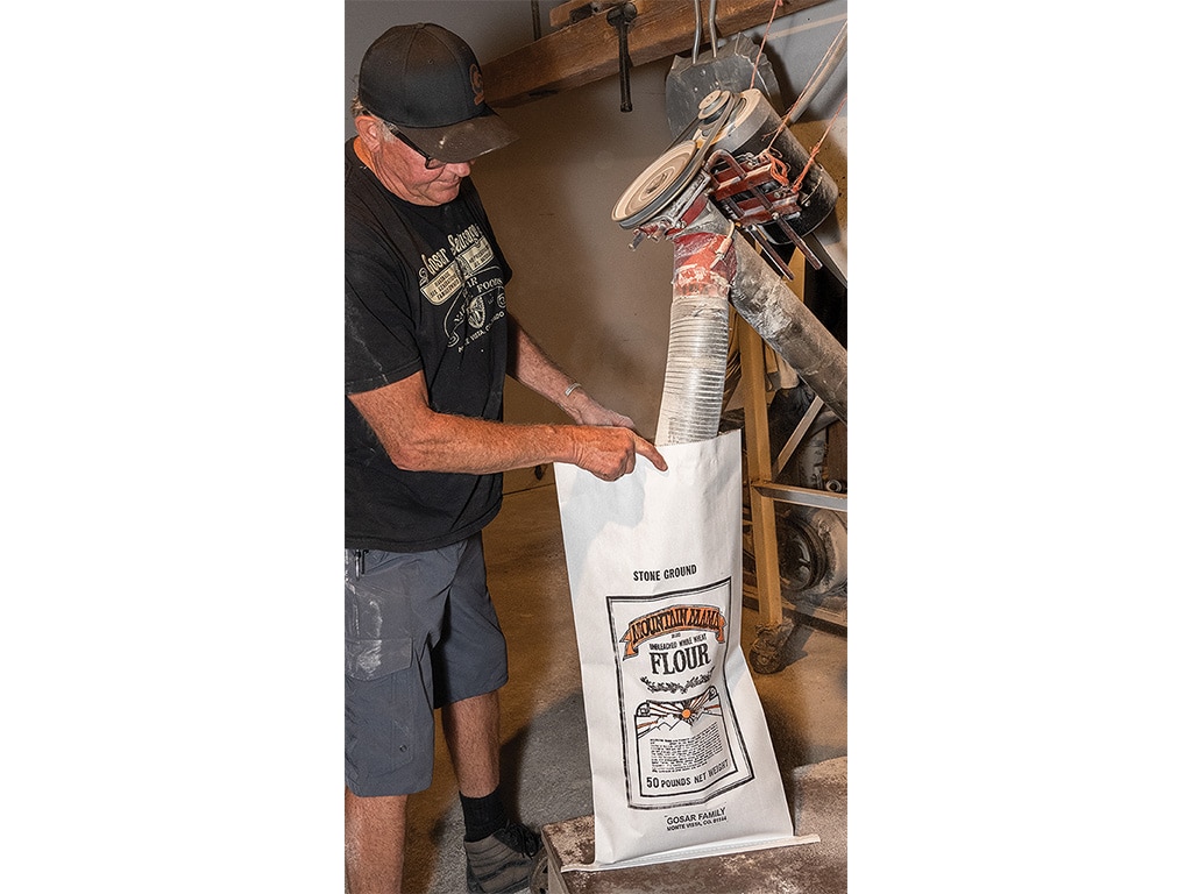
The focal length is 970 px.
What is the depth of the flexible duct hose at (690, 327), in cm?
139.9
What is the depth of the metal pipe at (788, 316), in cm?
155.5
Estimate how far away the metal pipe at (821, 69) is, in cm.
179.7
